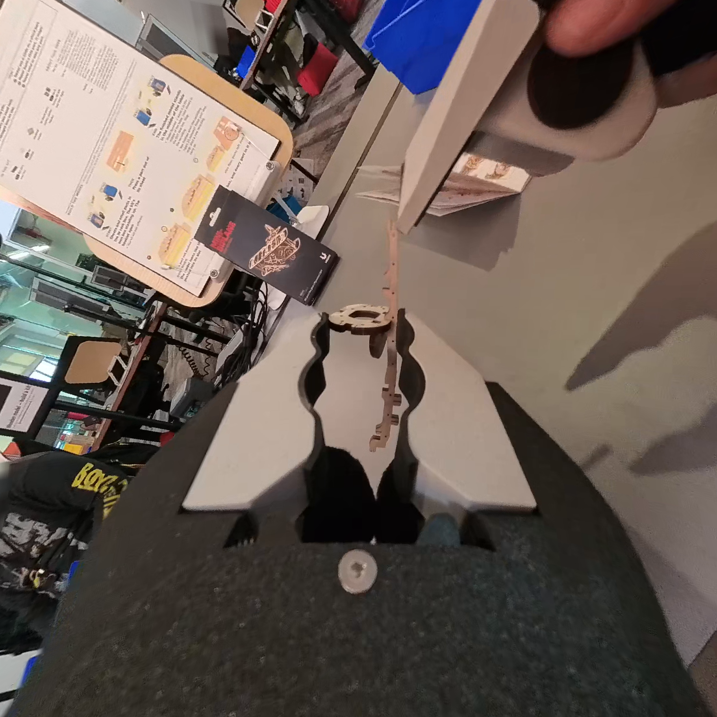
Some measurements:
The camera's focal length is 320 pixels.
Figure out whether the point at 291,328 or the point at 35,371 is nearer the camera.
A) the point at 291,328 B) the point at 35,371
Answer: A
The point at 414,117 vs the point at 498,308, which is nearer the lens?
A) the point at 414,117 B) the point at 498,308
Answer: B
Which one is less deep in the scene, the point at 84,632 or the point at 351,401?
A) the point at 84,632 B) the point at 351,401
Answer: A
